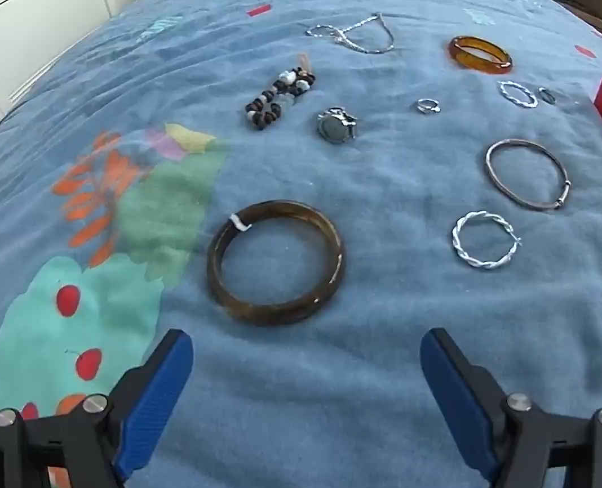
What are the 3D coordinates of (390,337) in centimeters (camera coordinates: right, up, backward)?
(4.2, -4.4, -15.5)

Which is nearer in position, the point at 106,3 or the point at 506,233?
the point at 506,233

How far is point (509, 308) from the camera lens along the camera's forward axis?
153mm

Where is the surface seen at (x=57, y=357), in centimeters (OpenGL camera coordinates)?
(-15.0, -7.0, -16.6)

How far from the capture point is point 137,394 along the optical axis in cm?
7.7

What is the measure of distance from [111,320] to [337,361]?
0.428 ft

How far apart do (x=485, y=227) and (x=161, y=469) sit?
0.22 m

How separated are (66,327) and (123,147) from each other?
16.1cm

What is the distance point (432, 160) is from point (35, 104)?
58.7cm

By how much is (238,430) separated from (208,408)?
1.8 cm

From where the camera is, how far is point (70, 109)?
1.115ft

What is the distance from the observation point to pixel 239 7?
45.5cm

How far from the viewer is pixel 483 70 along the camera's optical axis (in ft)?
0.95

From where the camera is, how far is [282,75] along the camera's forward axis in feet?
0.94

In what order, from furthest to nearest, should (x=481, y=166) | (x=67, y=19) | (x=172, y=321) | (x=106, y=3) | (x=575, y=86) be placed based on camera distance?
(x=106, y=3), (x=67, y=19), (x=575, y=86), (x=481, y=166), (x=172, y=321)

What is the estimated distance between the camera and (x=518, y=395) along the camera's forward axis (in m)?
0.07

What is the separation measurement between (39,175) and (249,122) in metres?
0.22

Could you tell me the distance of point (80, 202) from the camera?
0.23m

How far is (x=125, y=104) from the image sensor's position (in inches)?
11.96

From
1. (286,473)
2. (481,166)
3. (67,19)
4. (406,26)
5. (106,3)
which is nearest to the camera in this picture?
(286,473)

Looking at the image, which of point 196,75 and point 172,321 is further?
point 196,75

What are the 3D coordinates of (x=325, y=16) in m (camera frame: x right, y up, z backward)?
(0.031, 0.304, -0.389)

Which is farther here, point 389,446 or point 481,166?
point 481,166
